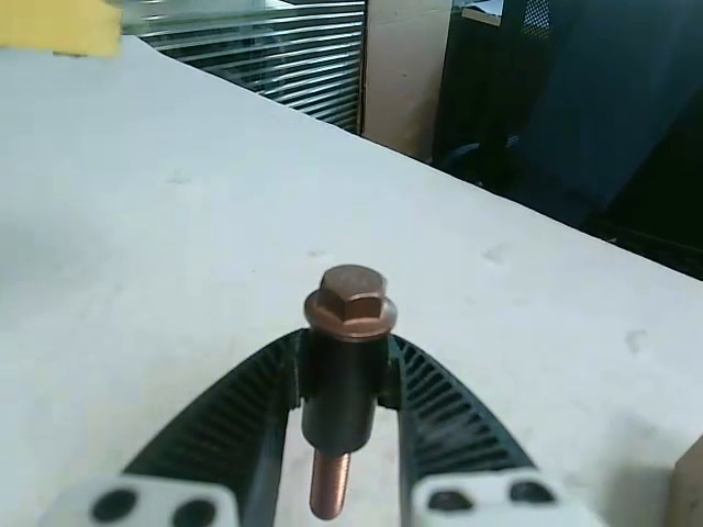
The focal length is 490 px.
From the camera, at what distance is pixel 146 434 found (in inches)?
8.93

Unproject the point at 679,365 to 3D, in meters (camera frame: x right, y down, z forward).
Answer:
(0.200, 0.064, 0.313)

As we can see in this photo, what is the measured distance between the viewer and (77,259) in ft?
1.03

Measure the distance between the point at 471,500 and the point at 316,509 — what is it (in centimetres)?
8.9

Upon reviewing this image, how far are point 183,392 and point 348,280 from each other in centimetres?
16.5

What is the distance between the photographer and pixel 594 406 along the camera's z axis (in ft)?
0.91

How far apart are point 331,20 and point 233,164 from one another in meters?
1.13

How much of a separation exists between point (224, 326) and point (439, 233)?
191 millimetres

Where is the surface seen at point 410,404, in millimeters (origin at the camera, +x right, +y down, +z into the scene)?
(10, 29, 103)

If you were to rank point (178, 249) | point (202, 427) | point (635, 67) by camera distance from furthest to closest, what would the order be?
point (635, 67) > point (178, 249) > point (202, 427)

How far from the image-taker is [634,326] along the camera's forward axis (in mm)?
338

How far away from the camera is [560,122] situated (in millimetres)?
592

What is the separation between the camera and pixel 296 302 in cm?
31.0

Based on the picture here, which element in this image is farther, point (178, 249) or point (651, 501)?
point (178, 249)

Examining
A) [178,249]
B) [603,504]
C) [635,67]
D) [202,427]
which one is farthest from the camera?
[635,67]

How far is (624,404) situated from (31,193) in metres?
0.42

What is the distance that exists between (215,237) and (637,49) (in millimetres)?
471

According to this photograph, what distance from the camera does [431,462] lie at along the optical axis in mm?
86

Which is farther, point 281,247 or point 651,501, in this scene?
point 281,247

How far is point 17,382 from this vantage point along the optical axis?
239mm

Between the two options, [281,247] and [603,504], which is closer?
[603,504]

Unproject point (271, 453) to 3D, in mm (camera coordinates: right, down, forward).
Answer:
(-17, 36, 95)

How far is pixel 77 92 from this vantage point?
20.13 inches
